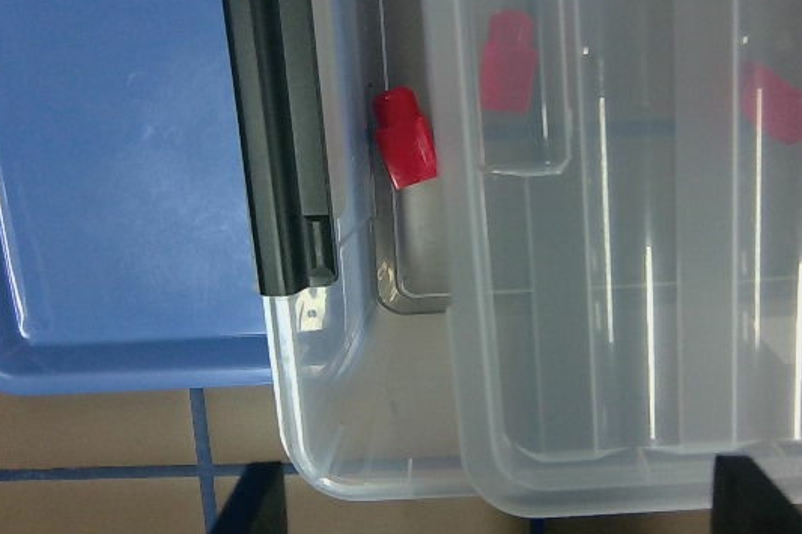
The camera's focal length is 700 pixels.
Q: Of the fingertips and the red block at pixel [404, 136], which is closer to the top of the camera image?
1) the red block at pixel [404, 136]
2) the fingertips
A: 1) the red block at pixel [404, 136]
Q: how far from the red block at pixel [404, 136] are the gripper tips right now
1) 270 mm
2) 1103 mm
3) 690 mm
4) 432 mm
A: 1) 270 mm
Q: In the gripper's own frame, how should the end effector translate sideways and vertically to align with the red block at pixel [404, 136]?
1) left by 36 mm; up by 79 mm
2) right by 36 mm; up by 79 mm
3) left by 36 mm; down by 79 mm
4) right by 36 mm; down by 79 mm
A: 1) left by 36 mm; up by 79 mm
